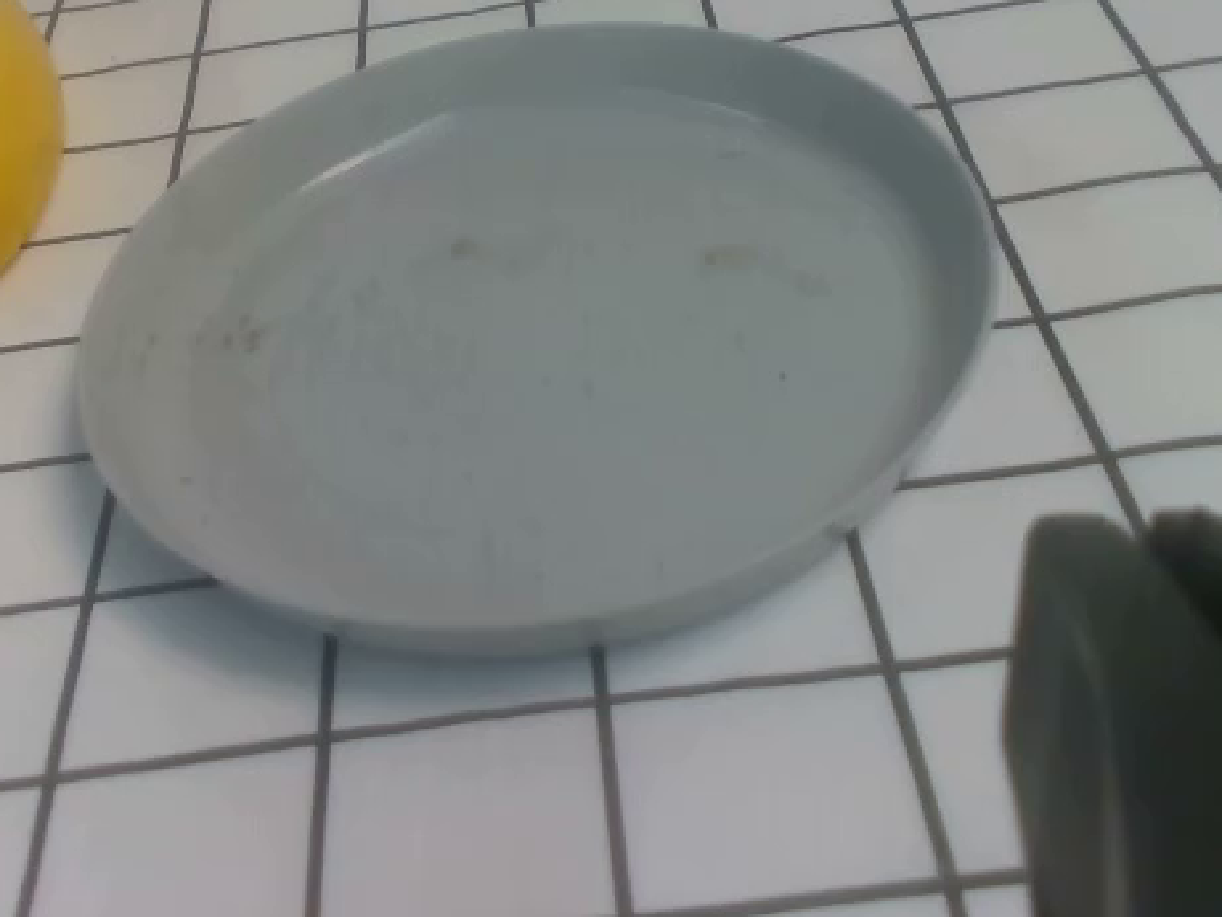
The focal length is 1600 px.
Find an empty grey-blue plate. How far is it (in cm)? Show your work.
Location: (536, 322)
Edge pixels: (83, 339), (982, 339)
Span in the image = 982 - 83 = 899 px
Real span: about 19.0 cm
Depth = focal length * real span / span in the image = 1600 * 19.0 / 899 = 33.8 cm
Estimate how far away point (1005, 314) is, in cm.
33.7
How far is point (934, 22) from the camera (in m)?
0.42
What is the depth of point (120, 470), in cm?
32.5
